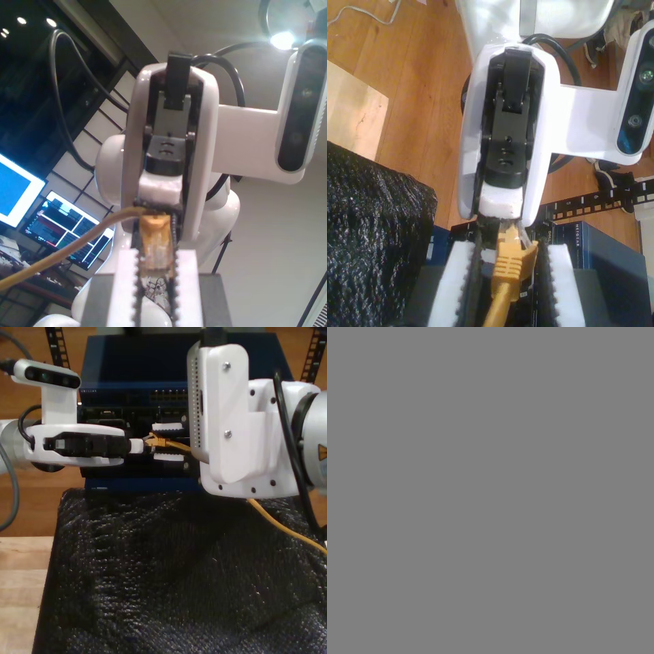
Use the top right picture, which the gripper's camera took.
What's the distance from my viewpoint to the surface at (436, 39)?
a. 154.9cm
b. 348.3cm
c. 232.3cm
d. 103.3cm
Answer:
c
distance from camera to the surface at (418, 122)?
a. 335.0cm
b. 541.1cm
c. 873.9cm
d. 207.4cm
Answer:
d
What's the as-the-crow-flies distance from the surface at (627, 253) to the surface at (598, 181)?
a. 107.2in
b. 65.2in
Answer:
a
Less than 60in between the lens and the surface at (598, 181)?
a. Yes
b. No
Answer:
b
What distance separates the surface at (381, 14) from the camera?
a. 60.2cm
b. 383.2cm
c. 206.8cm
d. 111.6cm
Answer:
c
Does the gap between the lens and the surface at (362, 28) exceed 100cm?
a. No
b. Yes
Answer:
b
